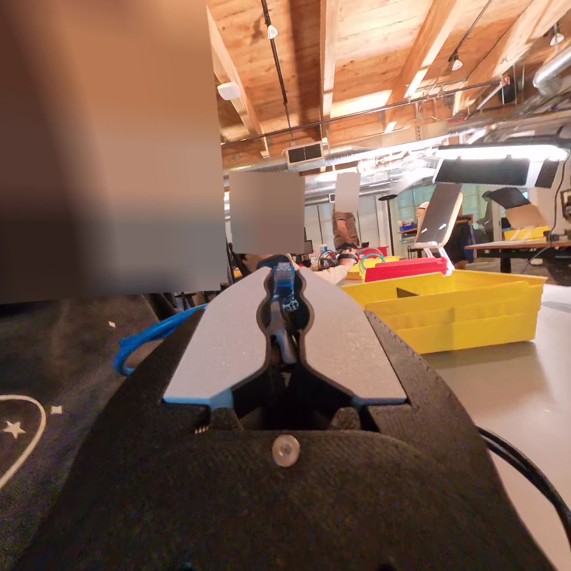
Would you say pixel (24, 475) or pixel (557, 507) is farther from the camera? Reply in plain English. pixel (557, 507)
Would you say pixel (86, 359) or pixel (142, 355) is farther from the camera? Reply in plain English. pixel (142, 355)
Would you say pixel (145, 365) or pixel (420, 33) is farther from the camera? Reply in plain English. pixel (420, 33)
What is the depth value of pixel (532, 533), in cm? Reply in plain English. Its depth is about 15.2 cm.
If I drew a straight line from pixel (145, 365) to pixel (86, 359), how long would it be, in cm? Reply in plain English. Close to 17.4 cm.
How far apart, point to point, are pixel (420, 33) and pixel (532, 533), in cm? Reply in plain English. approx 460.7 cm
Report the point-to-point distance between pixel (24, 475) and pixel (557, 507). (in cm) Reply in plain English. Around 32.0 cm.
